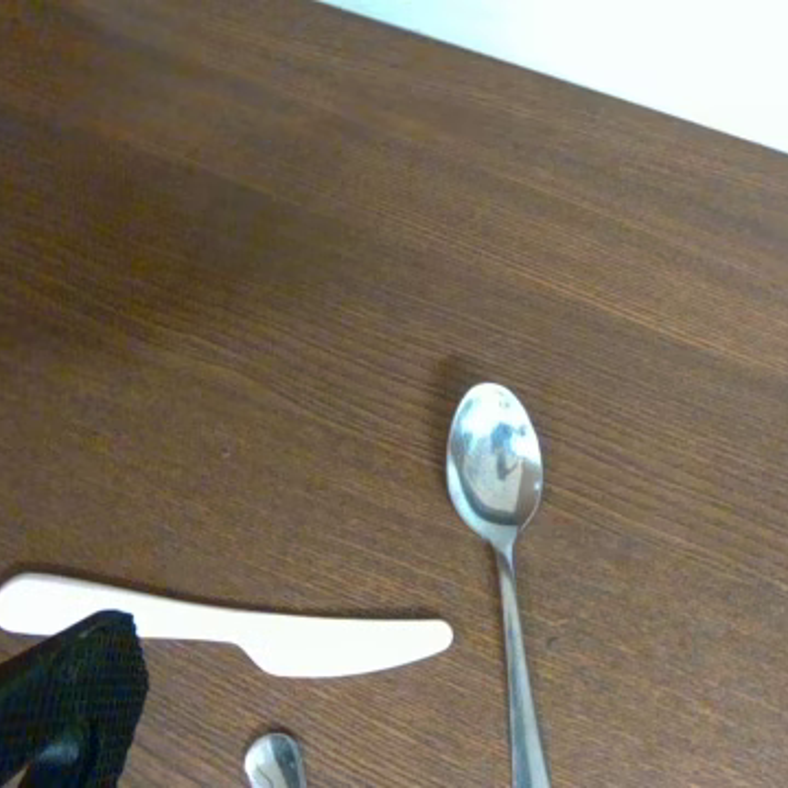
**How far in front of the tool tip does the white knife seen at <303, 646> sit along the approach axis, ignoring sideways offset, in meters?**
0.134

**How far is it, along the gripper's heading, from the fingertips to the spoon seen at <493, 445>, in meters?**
0.186

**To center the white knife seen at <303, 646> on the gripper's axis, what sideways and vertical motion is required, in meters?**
left 0.070, down 0.137

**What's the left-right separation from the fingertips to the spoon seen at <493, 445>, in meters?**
right 0.004

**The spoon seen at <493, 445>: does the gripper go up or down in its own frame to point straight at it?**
down

